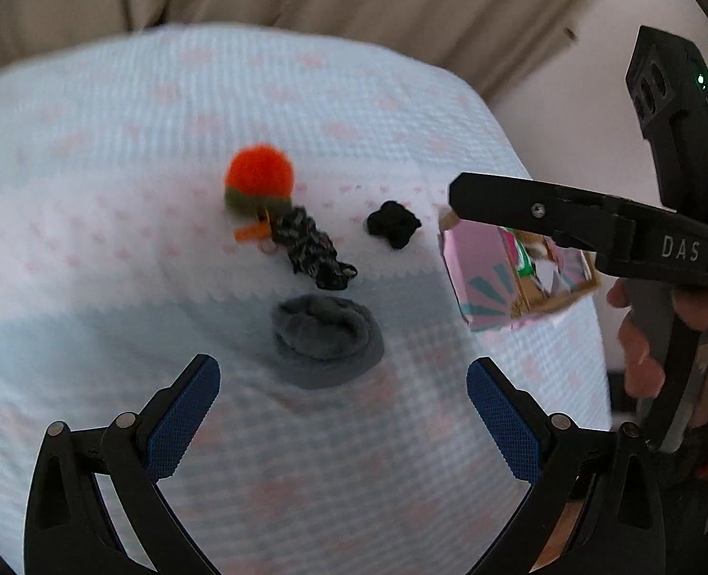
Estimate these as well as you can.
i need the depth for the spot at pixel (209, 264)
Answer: Maybe 249 millimetres.
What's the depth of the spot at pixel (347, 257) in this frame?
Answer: Maybe 312 millimetres.
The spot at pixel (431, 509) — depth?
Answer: About 247 millimetres.
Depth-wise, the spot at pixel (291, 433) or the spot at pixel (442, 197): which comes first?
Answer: The spot at pixel (291, 433) is nearer.
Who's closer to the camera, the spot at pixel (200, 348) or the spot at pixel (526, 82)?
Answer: the spot at pixel (200, 348)
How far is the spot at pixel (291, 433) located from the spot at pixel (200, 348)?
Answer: It comes to 105 millimetres.
